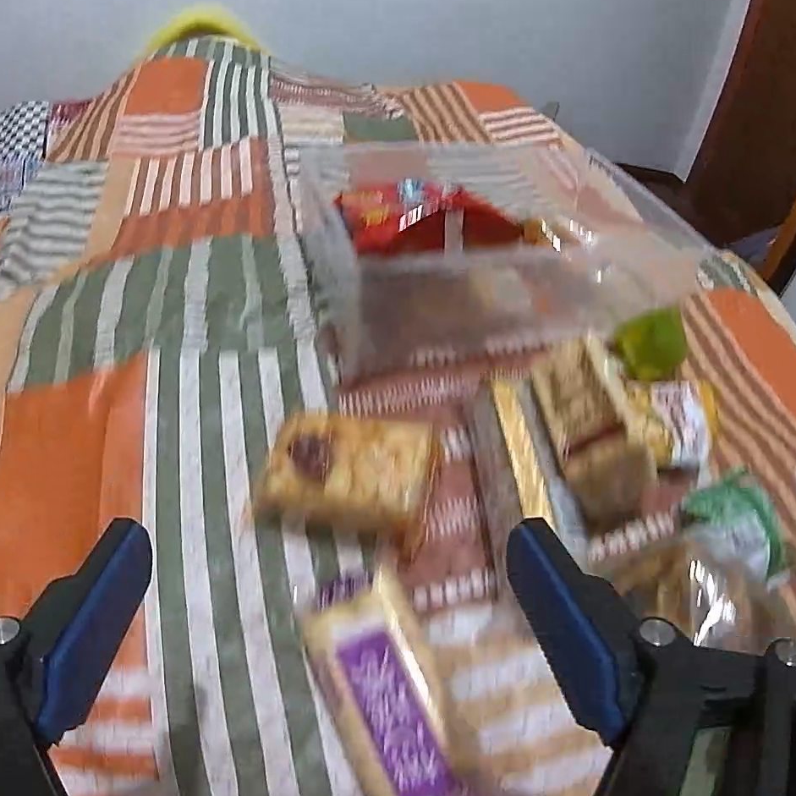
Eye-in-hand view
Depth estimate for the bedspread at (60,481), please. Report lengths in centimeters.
26.0 centimeters

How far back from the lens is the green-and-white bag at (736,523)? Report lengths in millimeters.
186 millimeters

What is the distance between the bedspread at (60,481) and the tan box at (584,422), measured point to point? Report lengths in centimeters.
26.8 centimeters

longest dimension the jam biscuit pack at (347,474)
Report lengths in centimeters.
7.4 centimeters

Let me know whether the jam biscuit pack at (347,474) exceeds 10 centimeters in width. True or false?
false

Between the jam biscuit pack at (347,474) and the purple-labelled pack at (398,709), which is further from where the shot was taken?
the jam biscuit pack

